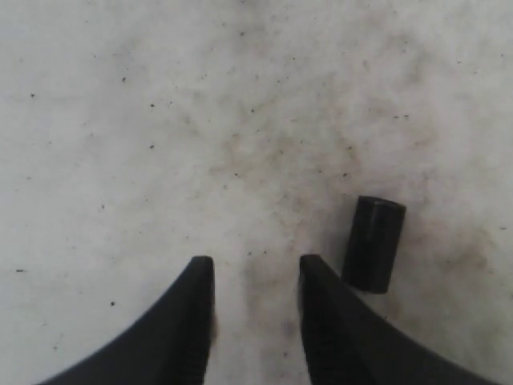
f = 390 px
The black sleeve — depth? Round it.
6 inches
